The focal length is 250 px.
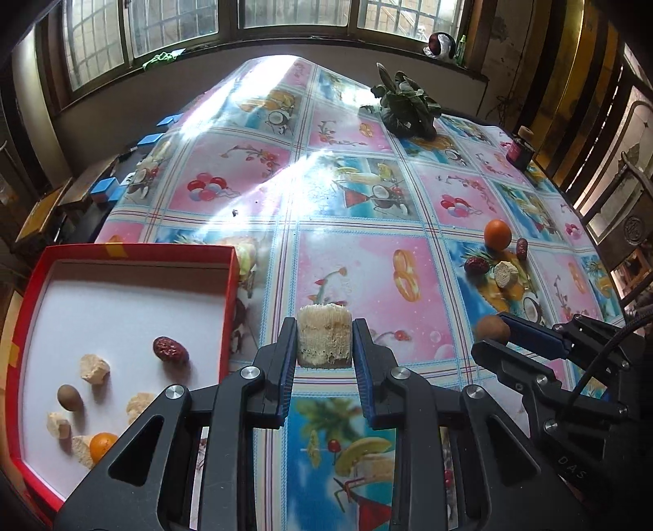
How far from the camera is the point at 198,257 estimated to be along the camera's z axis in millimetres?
188

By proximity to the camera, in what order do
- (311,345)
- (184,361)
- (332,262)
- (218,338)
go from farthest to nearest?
(332,262)
(218,338)
(184,361)
(311,345)

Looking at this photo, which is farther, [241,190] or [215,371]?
[241,190]

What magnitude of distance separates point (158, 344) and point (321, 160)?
28.0 cm

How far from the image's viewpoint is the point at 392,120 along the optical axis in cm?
37.3

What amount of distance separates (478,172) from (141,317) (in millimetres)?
487

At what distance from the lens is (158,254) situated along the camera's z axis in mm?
182

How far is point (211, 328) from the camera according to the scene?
17.1 centimetres

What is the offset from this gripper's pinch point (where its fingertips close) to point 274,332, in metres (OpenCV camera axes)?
(-0.036, 0.014, 0.049)

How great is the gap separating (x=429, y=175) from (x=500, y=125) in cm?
142.1

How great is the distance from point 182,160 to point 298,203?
0.527 feet

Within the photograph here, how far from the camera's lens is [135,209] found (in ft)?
0.722

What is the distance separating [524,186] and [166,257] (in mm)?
569

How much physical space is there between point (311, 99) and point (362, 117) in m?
0.101

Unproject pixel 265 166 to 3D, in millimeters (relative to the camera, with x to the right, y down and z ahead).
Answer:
(-72, -124, 290)

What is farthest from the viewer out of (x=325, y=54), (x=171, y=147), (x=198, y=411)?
(x=325, y=54)

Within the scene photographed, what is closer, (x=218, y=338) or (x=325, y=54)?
(x=218, y=338)

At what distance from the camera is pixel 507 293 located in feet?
0.694

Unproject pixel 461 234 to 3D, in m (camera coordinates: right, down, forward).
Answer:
(0.155, -0.037, 0.252)

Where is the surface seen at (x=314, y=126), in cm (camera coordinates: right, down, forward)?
(-1.4, -22.0, 35.0)

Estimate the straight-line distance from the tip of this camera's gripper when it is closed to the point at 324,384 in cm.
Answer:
5.4

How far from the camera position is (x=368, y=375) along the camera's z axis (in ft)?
0.265

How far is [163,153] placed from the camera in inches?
10.03

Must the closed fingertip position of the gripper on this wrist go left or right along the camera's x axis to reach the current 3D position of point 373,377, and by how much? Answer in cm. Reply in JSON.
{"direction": "right", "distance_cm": 1.7}

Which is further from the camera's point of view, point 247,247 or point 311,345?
point 247,247

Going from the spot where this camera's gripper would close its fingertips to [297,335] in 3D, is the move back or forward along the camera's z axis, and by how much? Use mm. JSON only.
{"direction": "back", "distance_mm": 19}

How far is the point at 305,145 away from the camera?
32.8 centimetres
